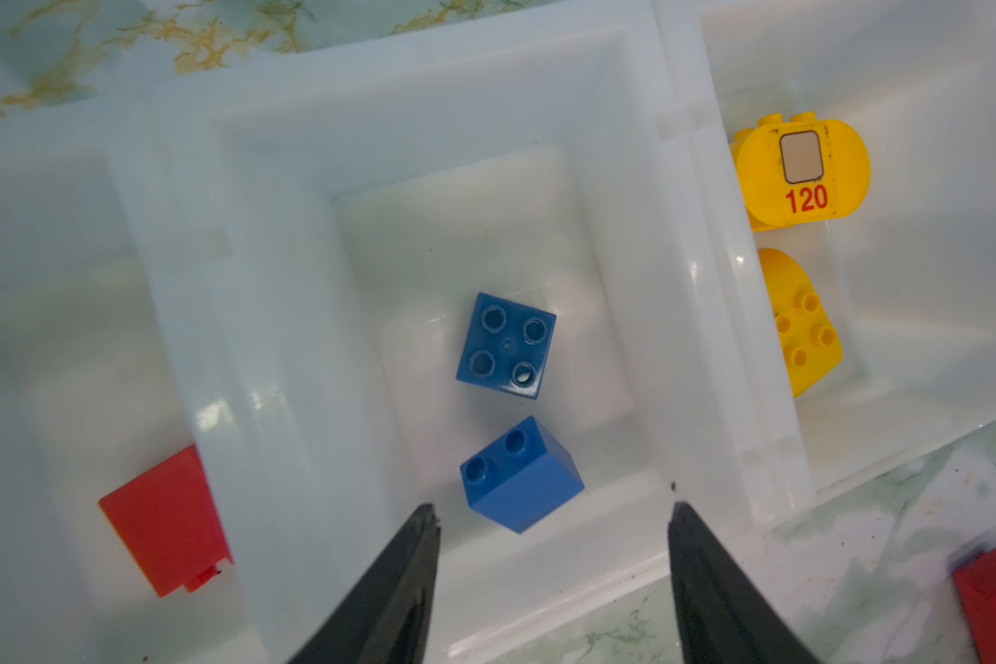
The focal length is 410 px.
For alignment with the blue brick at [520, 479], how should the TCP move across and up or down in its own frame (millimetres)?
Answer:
9 millimetres left, then 31 millimetres down
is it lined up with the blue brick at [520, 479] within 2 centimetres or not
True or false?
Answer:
false
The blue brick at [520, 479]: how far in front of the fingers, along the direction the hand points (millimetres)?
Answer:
approx. 39 millimetres
